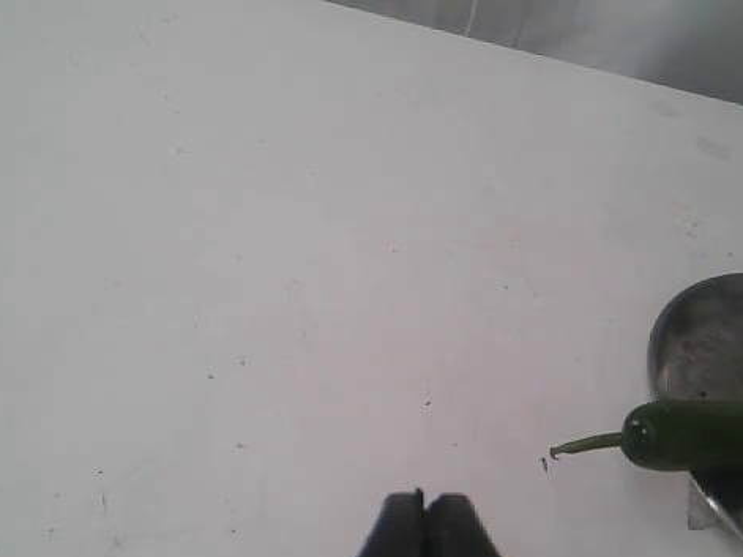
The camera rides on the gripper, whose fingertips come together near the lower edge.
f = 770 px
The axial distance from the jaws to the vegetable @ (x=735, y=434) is 19 centimetres.
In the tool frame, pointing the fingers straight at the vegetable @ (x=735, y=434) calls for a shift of 13 centimetres to the right and 8 centimetres down.
